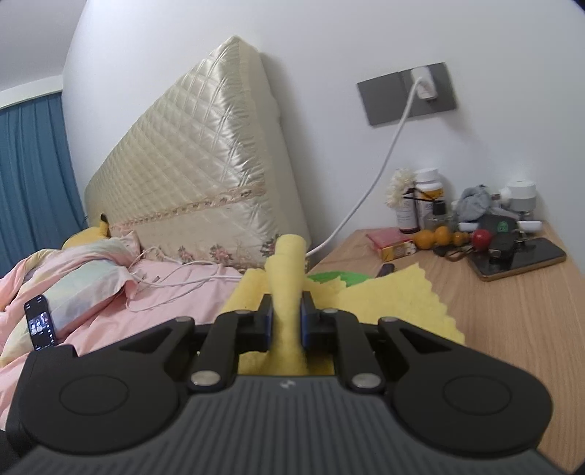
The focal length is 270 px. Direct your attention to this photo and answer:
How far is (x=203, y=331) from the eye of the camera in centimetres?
8.6

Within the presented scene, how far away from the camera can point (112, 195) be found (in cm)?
103.3

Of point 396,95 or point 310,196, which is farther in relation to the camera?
point 310,196

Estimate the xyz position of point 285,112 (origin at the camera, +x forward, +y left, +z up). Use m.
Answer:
(0.560, -0.003, 0.269)

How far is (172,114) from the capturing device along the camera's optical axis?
59.0 centimetres

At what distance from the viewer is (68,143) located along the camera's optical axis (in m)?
1.908

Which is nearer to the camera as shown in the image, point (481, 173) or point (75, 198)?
point (481, 173)

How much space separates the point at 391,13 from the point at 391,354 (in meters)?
0.537

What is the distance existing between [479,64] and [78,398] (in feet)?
1.797

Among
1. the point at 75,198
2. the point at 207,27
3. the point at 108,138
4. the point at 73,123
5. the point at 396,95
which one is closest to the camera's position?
the point at 396,95

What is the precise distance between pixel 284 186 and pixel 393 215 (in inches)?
9.01

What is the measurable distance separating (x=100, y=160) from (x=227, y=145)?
1.351 m

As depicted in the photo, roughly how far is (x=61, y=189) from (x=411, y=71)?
285.1 cm

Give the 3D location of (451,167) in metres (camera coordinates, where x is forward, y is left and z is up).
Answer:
(0.404, -0.291, 0.117)

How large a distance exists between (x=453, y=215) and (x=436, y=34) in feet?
1.032

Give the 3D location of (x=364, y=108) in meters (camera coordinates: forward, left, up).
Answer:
(0.456, -0.148, 0.235)

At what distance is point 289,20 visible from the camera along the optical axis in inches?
18.04

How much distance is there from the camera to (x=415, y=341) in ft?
0.241

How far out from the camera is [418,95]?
0.385 metres

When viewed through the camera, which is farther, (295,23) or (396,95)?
(295,23)

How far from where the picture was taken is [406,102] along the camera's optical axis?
15.88 inches

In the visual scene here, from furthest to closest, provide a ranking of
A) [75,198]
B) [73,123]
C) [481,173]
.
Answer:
1. [75,198]
2. [73,123]
3. [481,173]

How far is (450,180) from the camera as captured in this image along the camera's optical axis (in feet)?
1.354
